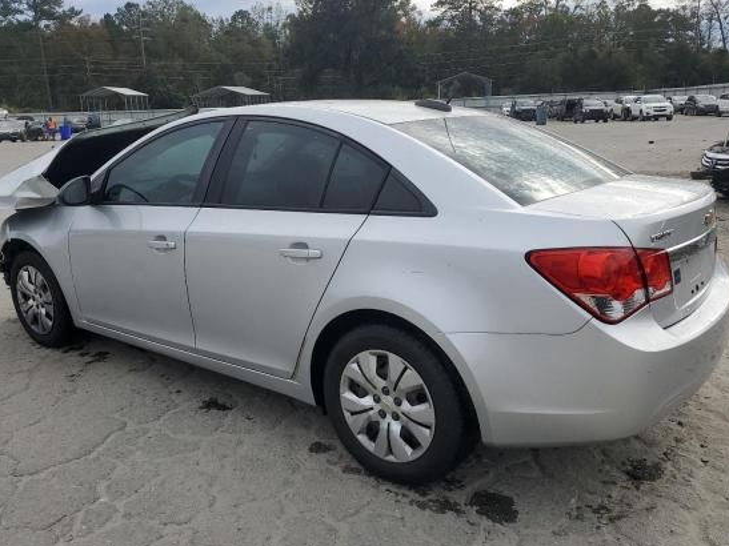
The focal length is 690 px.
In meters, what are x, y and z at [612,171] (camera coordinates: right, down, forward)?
(1.22, -0.50, 3.41)

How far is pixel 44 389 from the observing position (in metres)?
4.03

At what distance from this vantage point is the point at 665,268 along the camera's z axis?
8.41 feet

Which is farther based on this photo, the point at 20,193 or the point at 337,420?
the point at 20,193

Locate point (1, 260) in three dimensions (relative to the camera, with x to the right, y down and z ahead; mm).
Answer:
(-2557, -89, 4858)

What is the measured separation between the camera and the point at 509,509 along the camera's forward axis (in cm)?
279

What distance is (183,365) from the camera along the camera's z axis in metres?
4.33

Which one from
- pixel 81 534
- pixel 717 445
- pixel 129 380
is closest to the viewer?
pixel 81 534

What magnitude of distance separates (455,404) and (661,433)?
1.30 m

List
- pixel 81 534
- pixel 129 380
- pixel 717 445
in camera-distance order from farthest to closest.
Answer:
pixel 129 380
pixel 717 445
pixel 81 534

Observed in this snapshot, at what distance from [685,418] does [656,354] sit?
4.09 ft

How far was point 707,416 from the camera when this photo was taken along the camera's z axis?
3.48 m

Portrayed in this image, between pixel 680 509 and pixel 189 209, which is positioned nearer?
pixel 680 509

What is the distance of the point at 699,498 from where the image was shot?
2807mm

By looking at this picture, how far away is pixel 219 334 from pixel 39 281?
1.80m

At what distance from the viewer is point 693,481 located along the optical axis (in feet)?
9.60

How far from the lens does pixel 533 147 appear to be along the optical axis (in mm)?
3388

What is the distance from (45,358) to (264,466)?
7.05 ft

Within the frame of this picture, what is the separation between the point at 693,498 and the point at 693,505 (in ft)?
0.17

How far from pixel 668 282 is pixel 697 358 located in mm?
339

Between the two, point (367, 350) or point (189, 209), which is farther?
point (189, 209)

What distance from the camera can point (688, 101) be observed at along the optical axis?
47690 mm

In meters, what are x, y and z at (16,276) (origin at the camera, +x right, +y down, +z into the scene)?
(-2.38, 0.02, 4.72)
